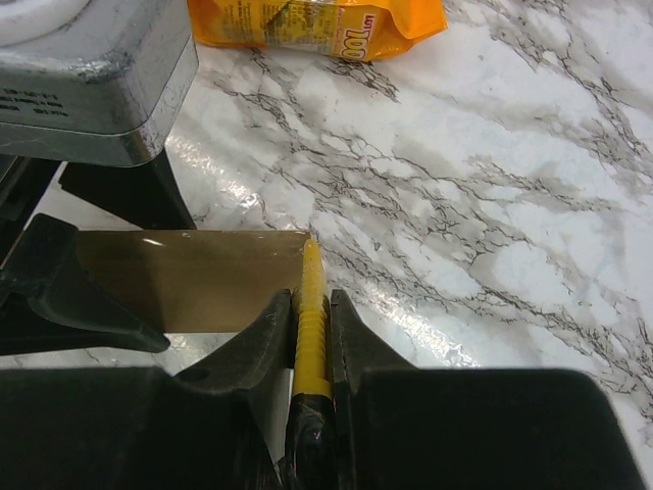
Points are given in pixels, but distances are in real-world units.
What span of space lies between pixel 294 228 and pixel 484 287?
0.501ft

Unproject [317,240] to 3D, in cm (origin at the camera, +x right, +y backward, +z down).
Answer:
(-0.9, -30.5, -0.5)

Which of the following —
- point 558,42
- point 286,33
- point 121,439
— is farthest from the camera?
point 558,42

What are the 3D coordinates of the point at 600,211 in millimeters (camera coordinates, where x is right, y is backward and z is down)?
(218, -319, -28)

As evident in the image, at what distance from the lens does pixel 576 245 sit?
31.5cm

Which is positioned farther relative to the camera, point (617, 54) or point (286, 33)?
point (617, 54)

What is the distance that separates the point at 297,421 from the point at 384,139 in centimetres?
26.7

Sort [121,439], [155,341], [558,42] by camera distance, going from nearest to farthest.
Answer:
1. [121,439]
2. [155,341]
3. [558,42]

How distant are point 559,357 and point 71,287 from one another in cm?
32.2

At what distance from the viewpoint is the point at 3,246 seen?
13.6 centimetres

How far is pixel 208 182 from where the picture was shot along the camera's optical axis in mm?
306

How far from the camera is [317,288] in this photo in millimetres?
141

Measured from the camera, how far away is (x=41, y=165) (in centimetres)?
13.3

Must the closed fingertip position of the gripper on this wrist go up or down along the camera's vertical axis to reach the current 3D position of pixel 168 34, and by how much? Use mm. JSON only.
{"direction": "up", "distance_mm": 64}

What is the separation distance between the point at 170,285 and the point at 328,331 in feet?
0.375

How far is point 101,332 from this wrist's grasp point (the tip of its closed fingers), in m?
0.101

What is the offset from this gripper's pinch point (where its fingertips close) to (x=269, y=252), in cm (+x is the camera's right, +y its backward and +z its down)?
(-2.5, -5.8, -1.7)

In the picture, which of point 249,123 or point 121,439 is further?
point 249,123

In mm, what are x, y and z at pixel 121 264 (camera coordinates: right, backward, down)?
(-103, -199, 9)

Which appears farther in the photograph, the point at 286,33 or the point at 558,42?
the point at 558,42

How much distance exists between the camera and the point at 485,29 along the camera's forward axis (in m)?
0.332

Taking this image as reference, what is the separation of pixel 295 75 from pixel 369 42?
0.064m

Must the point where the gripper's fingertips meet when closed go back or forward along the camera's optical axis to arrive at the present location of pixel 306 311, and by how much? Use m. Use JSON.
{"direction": "back", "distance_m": 0.025}

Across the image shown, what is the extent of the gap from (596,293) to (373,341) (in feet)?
0.965

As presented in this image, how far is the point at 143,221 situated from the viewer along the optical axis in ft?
0.711

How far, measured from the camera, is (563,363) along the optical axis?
0.997ft

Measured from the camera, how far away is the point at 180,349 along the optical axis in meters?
0.292
